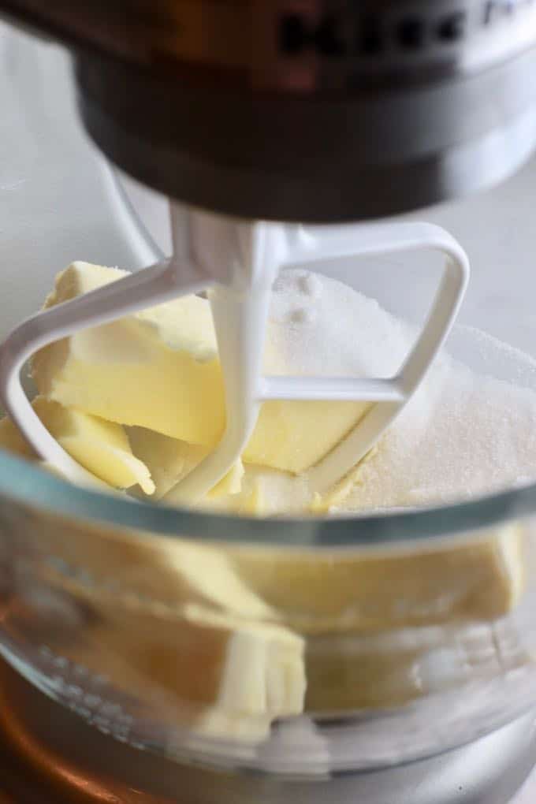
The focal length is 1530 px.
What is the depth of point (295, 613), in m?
0.341
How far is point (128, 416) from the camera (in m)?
0.457
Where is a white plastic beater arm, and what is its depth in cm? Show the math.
Pixel: (418, 353)
Endpoints: (325, 490), (407, 223)
Size in the image = sqrt((407 - 325)^2 + (490 - 223)^2) = 279 px
Actual size: about 8.3 cm
Depth = focal length * actual size / size in the image = 1530 * 8.3 / 279 = 45.5 cm
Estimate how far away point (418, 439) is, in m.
0.498
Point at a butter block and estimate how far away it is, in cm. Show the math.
Pixel: (177, 377)
Endpoints: (45, 306), (336, 441)
Size in the image = sqrt((336 - 45)^2 + (441 - 306)^2) = 321 px
Actual size: about 9.5 cm
Depth = focal length * actual size / size in the image = 1530 * 9.5 / 321 = 45.3 cm
